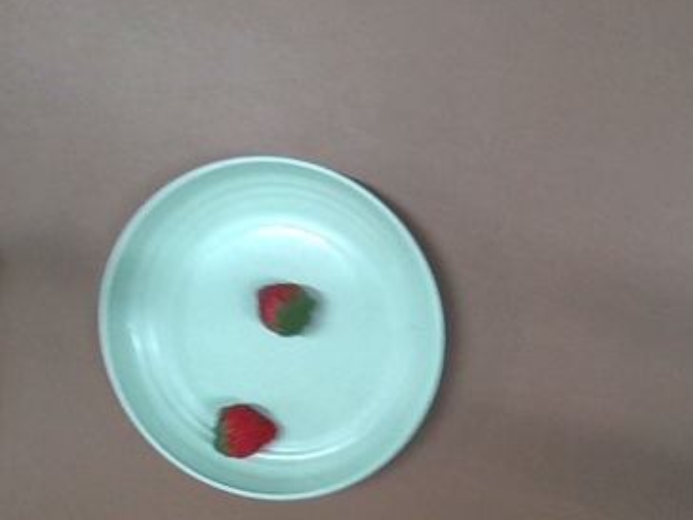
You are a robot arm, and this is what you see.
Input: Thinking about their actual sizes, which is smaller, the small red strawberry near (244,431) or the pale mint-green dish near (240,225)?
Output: small red strawberry
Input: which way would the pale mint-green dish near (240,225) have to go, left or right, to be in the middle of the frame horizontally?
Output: right
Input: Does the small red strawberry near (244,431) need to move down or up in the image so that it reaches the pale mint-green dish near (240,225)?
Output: up
